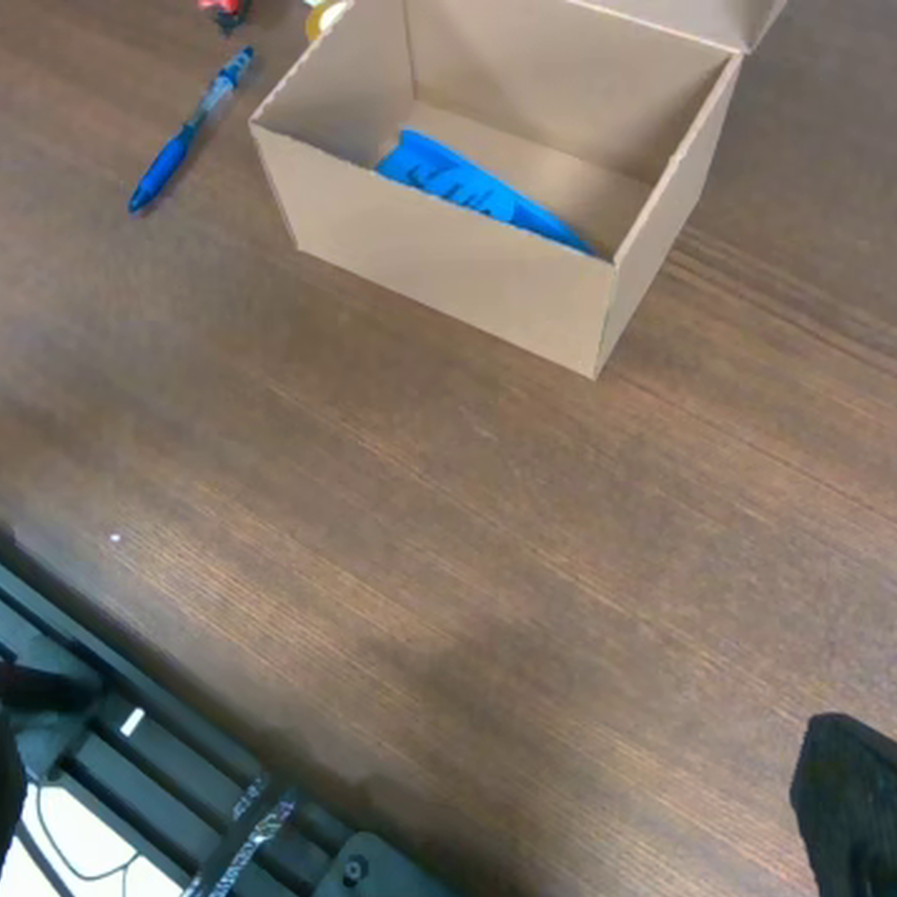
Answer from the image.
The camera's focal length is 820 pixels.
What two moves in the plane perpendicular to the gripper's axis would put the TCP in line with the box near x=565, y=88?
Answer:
right by 8.2 cm; up by 6.6 cm
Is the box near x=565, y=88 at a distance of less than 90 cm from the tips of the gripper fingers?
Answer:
yes
